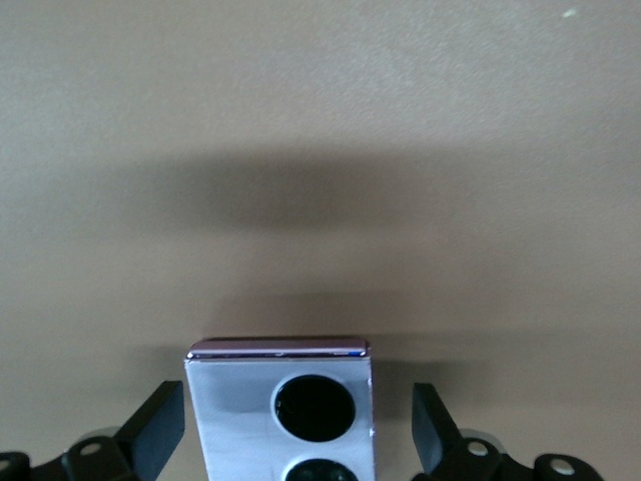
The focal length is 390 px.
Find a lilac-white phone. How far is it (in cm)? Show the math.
Position in the image: (285, 411)
Endpoints: (194, 408), (372, 408)
Size in pixels = 372 - 194 = 178 px
Physical size ≈ 7.2 cm
Distance from the camera = focal length * physical size / size in pixels = 390 * 7.2 / 178 = 15.8 cm
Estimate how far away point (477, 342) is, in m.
0.153
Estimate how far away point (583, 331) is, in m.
0.147
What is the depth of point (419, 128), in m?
0.132
